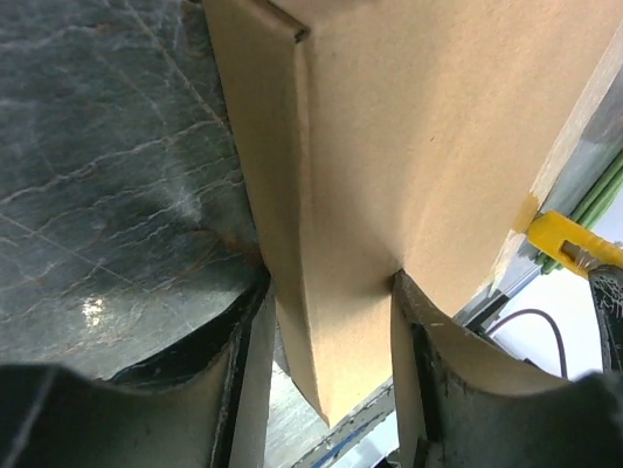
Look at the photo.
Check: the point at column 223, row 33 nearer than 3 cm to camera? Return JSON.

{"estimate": false}

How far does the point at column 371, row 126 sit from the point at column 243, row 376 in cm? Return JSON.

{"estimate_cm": 5.2}

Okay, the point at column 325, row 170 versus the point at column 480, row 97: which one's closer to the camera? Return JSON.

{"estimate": "point at column 325, row 170"}

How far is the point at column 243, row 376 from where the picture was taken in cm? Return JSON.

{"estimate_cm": 8.8}

